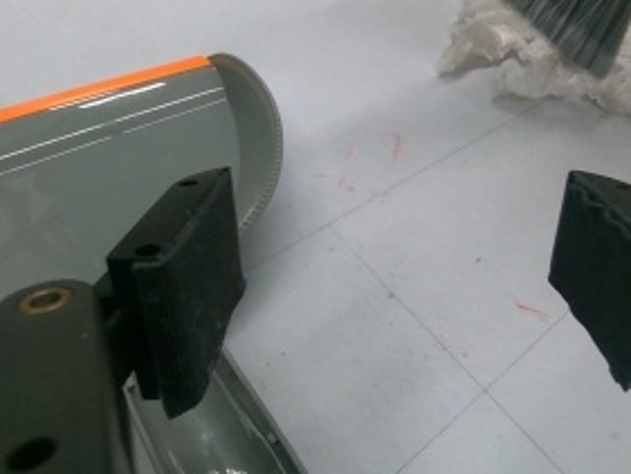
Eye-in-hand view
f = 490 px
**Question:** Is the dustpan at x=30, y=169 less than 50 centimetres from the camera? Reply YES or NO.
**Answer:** YES

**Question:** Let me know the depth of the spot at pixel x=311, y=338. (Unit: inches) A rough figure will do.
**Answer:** Somewhere near 7 inches.

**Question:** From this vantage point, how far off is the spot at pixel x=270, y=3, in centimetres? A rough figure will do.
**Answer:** Close to 31 centimetres.

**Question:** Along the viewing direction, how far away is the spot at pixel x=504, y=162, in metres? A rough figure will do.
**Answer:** Close to 0.24 metres.

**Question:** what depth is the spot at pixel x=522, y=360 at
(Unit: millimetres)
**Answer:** It's roughly 176 millimetres from the lens.

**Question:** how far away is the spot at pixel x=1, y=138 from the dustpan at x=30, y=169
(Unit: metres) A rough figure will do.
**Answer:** The distance is about 0.02 metres.

